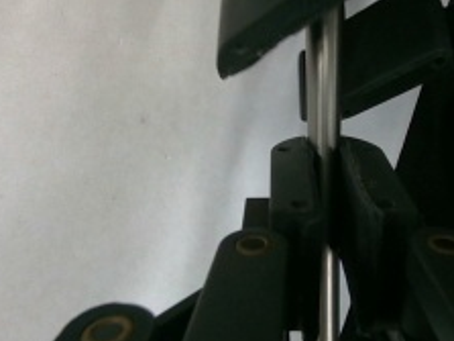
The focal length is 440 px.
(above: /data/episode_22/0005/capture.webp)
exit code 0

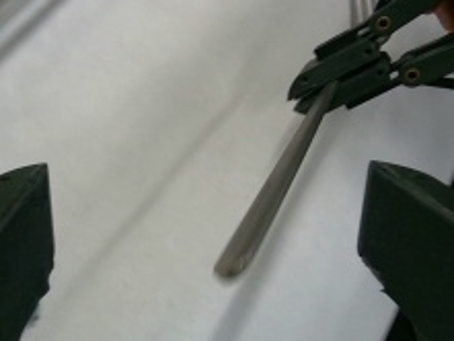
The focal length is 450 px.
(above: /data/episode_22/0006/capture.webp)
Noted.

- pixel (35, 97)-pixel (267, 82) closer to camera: Pixel (35, 97)
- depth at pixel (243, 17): 0.259 metres
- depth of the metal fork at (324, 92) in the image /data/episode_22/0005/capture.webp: 0.090 metres
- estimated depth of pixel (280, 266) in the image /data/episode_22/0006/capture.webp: 0.213 metres
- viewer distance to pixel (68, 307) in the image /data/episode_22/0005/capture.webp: 0.150 metres
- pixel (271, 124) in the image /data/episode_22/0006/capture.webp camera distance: 0.238 metres
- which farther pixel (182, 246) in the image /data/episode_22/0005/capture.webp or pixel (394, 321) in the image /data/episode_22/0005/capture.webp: Pixel (182, 246) in the image /data/episode_22/0005/capture.webp
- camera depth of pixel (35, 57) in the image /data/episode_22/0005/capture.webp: 0.140 metres
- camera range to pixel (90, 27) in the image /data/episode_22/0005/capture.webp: 0.140 metres
